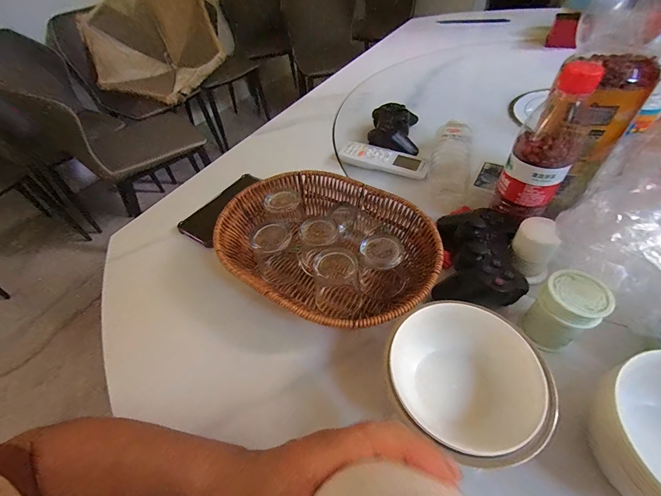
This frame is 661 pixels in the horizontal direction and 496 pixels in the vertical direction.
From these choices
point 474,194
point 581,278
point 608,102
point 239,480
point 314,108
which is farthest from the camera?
point 314,108

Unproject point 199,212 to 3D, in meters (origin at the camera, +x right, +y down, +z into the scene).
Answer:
(-0.211, -0.058, 0.495)

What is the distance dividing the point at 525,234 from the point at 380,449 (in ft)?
0.979

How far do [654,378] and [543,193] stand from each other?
205mm

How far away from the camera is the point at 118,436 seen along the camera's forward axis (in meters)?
0.245

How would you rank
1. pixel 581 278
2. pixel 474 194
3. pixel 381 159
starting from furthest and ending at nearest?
pixel 381 159 > pixel 474 194 > pixel 581 278

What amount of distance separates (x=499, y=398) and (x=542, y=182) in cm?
23.8

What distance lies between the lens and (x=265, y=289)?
1.010 ft

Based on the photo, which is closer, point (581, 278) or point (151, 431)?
point (151, 431)

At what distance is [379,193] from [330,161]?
22.3cm

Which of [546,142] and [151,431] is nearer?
[151,431]

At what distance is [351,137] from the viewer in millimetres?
660

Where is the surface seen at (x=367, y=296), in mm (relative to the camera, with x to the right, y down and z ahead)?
(43, 57, 359)

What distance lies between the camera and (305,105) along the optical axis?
77.6 centimetres

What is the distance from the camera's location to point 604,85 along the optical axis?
31.8cm

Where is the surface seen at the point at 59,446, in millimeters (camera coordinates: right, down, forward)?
(-213, 156, 240)

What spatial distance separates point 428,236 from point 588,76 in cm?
20.4

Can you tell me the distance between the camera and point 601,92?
32.0cm

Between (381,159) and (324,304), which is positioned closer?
(324,304)

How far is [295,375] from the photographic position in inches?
12.17

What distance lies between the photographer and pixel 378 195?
0.408 m

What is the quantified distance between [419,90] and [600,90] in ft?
1.628

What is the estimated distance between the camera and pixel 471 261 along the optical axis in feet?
1.135
